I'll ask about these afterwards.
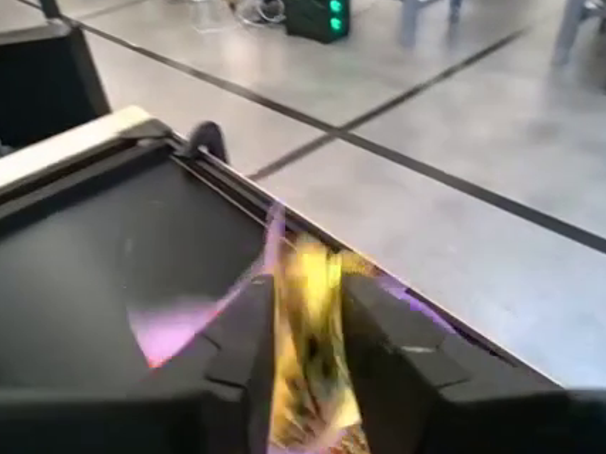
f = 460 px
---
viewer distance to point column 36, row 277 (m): 0.44
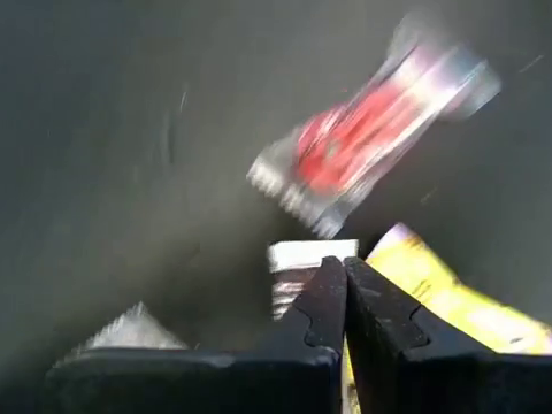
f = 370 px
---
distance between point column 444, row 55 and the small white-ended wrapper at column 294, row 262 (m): 0.09
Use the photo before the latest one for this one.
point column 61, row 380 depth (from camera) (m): 0.35
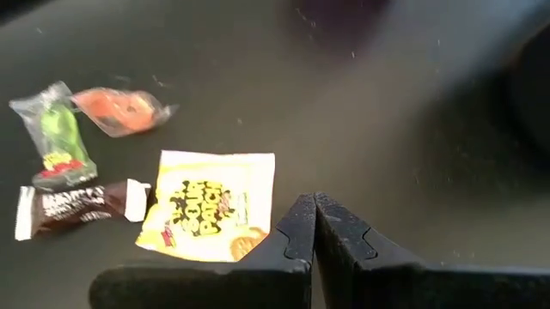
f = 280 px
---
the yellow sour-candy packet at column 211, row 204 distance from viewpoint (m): 0.18
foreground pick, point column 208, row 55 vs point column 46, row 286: point column 46, row 286
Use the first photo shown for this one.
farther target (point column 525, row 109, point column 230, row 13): point column 230, row 13
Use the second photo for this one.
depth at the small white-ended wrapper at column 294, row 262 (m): 0.13
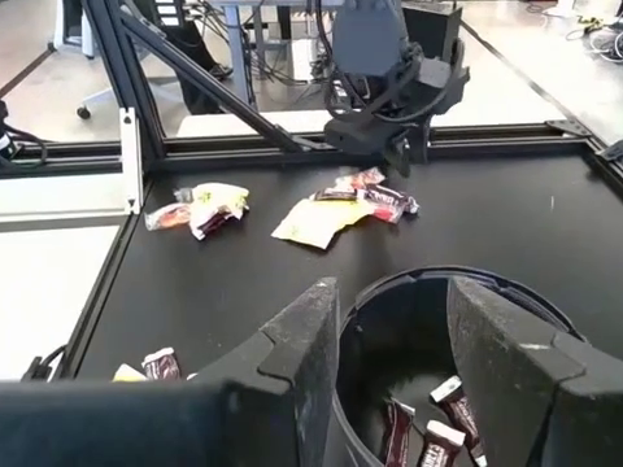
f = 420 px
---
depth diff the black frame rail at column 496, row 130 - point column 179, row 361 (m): 0.30
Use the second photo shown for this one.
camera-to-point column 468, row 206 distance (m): 0.13
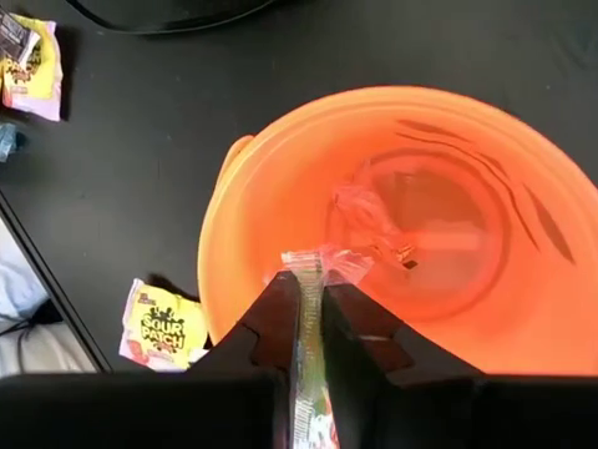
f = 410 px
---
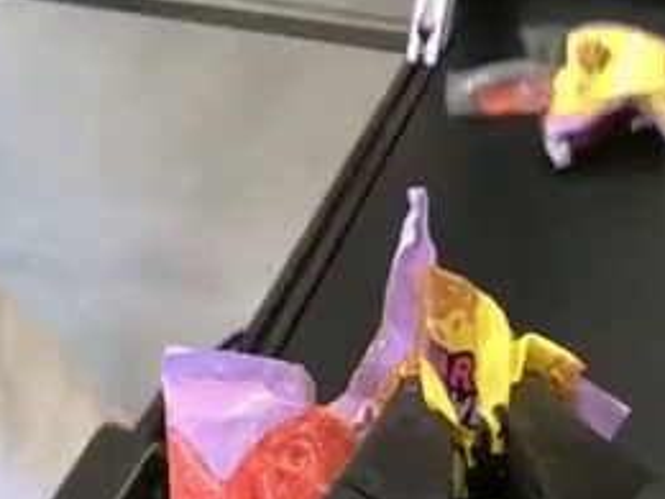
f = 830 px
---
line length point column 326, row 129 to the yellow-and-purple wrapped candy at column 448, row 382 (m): 1.60
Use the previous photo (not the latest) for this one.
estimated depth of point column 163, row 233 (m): 0.32
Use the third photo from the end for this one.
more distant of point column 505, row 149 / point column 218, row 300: point column 505, row 149
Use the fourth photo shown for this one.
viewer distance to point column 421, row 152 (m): 0.50
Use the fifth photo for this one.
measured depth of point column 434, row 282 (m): 0.25
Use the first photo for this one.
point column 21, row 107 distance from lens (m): 2.20
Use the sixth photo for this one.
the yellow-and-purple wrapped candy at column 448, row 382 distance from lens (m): 0.10
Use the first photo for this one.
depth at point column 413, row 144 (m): 2.20
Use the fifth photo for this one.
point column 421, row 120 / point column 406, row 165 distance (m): 0.09
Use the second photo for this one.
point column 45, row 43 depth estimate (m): 0.14
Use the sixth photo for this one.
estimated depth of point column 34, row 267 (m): 1.58
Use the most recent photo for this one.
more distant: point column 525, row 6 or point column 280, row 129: point column 280, row 129
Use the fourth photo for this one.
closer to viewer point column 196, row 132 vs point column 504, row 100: point column 196, row 132
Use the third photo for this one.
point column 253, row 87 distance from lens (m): 0.23
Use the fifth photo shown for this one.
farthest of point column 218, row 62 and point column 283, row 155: point column 218, row 62
